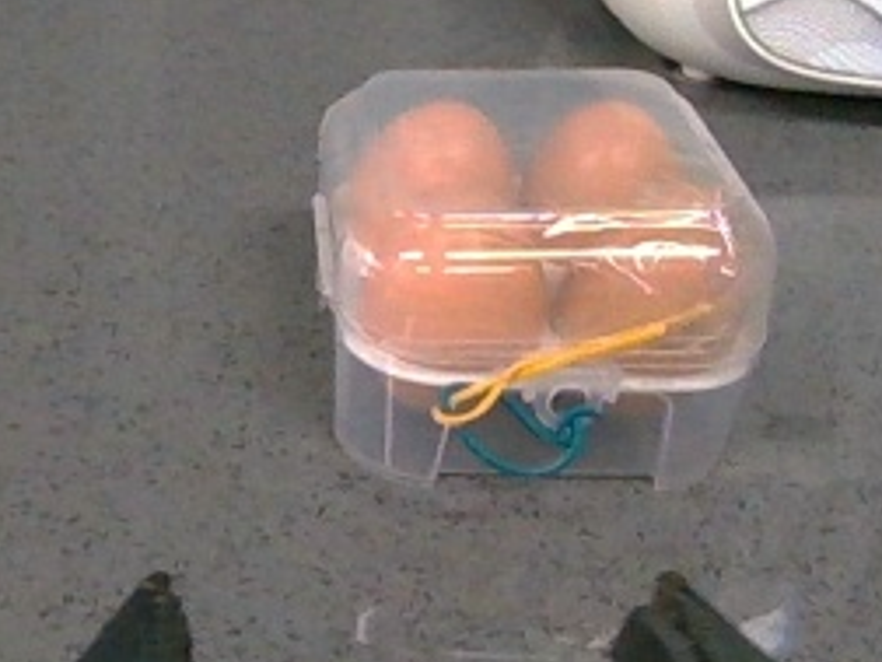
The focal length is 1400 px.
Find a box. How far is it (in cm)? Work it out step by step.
Position in the image: (540, 236)
Edge pixels: (320, 278), (771, 278)
Span in the image = 771 - 320 = 451 px
Actual span ≈ 9.9 cm
Depth = focal length · actual span / span in the image = 1400 · 9.9 / 451 = 30.7 cm
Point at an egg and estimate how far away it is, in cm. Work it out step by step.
Position in the image: (449, 288)
Edge pixels: (358, 290), (544, 290)
Span in the image = 544 - 358 = 186 px
Actual span ≈ 4.0 cm
Depth = focal length · actual span / span in the image = 1400 · 4.0 / 186 = 30.1 cm
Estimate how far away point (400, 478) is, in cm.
32.5
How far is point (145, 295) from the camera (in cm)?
38.8
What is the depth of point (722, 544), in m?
0.312
